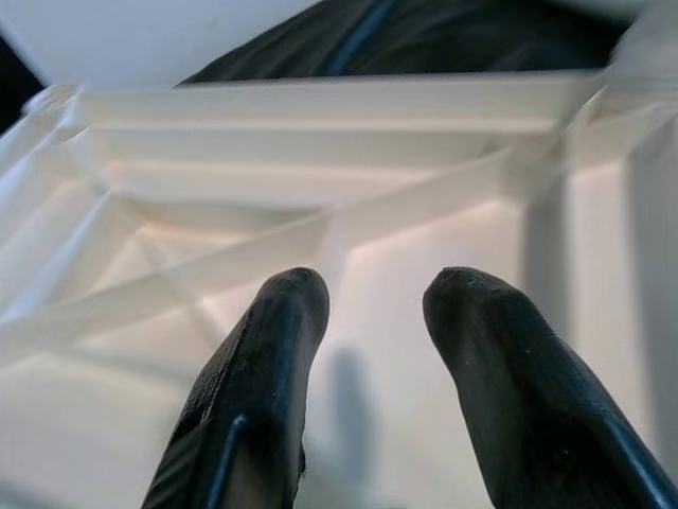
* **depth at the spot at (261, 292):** 8.6 centimetres
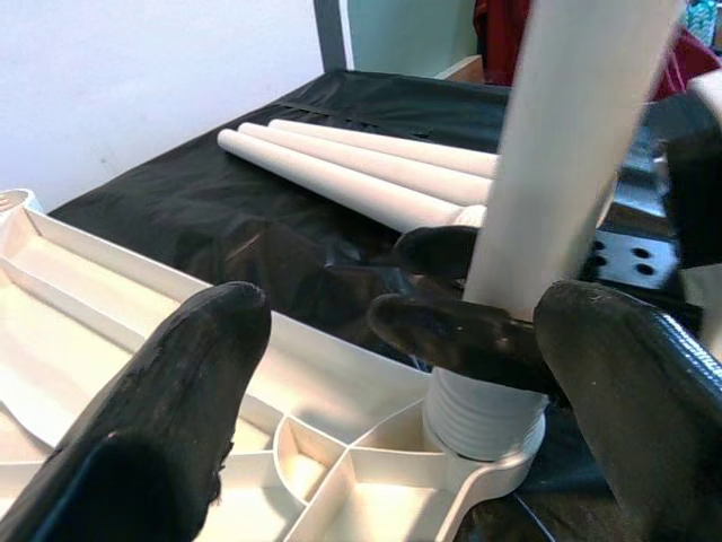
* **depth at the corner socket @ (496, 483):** 19.1 centimetres
